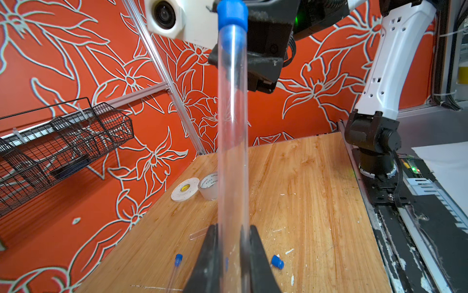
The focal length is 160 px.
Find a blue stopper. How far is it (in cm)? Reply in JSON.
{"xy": [233, 11], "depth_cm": 7.8}
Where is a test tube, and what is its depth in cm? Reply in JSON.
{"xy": [233, 269], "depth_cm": 6.4}
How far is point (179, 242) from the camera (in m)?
0.452
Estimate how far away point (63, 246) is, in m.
0.465
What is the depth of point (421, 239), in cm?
26.5
